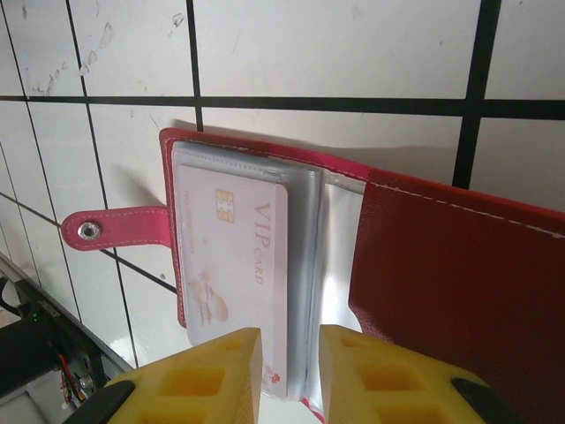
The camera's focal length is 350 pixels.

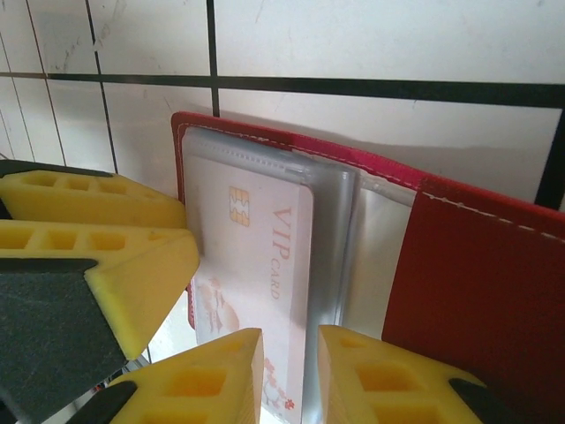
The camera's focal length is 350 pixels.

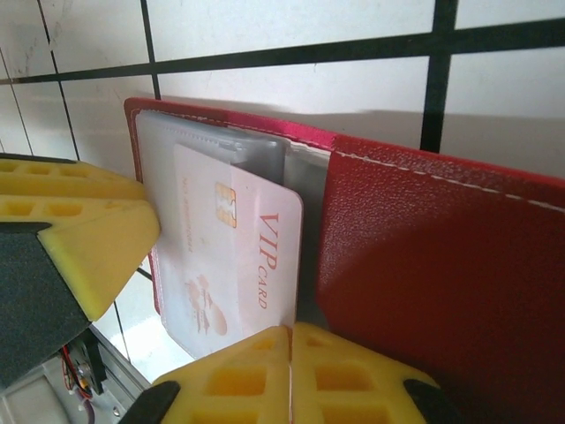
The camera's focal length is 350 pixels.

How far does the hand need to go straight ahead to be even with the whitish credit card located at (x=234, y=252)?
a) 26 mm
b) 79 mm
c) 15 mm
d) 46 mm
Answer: c
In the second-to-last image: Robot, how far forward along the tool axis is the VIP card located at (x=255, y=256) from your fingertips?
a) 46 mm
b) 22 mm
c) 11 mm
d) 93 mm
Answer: b
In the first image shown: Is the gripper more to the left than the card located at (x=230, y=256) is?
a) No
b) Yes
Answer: a
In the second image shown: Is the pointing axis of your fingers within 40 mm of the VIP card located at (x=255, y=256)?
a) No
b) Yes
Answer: b
